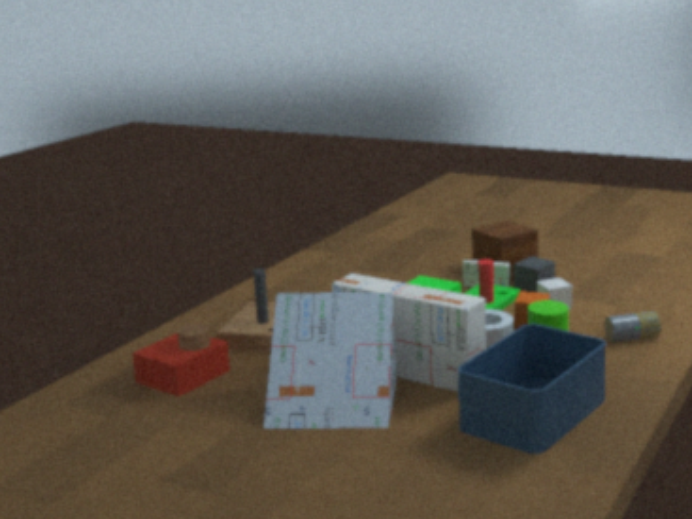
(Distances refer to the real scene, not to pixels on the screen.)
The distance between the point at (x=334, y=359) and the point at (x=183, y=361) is 14.6 centimetres.
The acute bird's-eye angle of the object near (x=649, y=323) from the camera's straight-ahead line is 82°.
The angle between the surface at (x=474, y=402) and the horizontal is 90°.
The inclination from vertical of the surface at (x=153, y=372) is 0°.
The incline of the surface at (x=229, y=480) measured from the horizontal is 0°.
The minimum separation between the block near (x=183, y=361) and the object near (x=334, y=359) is 6.1 centimetres.
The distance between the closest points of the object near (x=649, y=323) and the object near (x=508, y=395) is 10.6 centimetres.
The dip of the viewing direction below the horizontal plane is 18°.
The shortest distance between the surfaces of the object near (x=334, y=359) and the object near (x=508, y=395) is 6.0 centimetres.
